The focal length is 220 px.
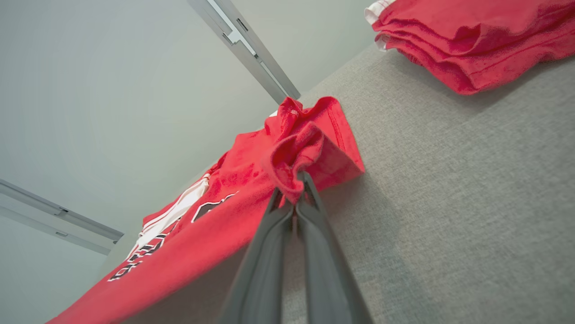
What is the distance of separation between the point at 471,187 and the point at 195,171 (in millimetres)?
829

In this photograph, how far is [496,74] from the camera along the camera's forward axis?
0.14 meters

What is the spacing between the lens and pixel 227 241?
5.13 inches

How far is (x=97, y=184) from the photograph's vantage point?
82.3 cm

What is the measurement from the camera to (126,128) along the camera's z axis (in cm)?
69.5

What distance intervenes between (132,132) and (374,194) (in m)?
0.79

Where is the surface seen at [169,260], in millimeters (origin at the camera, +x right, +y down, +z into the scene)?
(-77, 65, 145)

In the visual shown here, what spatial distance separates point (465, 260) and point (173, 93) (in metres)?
0.72

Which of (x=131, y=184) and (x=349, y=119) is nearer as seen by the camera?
(x=349, y=119)

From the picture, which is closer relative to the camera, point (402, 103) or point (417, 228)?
point (417, 228)

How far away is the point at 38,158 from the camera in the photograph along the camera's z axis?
72.9 centimetres

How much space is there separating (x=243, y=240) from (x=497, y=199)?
0.15 m

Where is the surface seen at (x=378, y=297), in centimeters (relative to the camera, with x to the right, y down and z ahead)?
(5.5, 8.2, 13.2)

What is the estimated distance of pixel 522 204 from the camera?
0.12m

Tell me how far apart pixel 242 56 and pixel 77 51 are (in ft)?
1.41

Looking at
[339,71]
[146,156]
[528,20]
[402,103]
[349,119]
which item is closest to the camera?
[528,20]

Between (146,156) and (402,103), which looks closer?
(402,103)

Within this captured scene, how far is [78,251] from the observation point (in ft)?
2.67

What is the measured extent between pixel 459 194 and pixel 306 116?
0.604 ft

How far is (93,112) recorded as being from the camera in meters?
0.65

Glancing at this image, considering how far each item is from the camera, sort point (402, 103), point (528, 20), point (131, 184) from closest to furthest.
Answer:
1. point (528, 20)
2. point (402, 103)
3. point (131, 184)

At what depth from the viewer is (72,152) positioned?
730 mm

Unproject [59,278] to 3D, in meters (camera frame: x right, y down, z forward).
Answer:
(-0.789, 0.407, 0.725)
